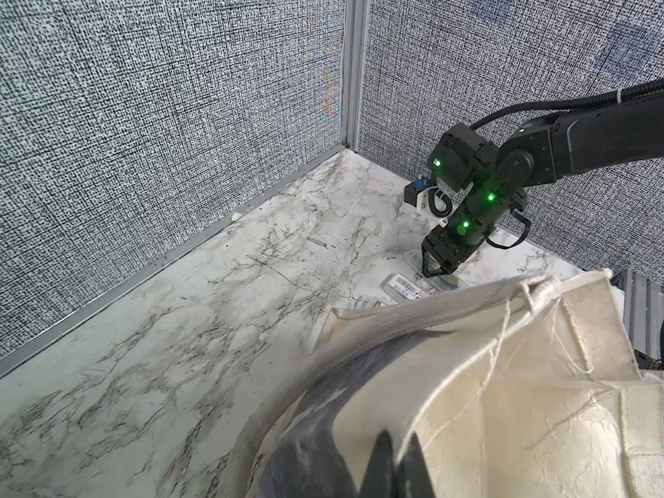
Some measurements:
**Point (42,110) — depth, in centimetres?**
Roughly 42.5cm.

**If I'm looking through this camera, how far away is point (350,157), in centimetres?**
Point (350,157) sits about 82.0cm away.

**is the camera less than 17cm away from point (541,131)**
No.

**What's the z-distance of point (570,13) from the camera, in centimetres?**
Looks like 49.9cm.

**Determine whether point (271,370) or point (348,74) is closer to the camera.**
It looks like point (271,370) is nearer.

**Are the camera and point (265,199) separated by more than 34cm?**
Yes.

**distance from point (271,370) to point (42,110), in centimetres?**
Roughly 38.0cm.

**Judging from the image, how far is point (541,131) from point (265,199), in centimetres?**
I'd say 51.8cm.

